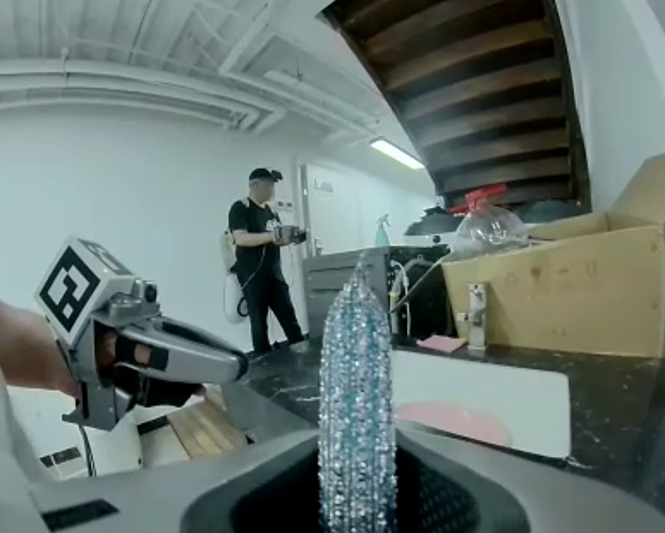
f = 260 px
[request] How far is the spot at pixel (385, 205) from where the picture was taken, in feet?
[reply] roughly 13.0 ft
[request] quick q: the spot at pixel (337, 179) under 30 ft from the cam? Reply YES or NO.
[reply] YES
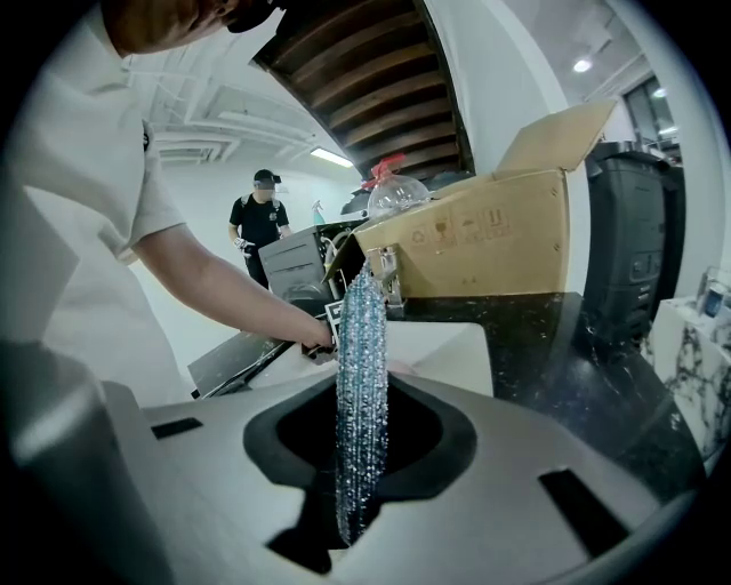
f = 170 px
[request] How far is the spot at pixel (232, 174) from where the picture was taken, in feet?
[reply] roughly 5.7 ft
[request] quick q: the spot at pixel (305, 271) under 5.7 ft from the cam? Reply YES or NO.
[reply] YES
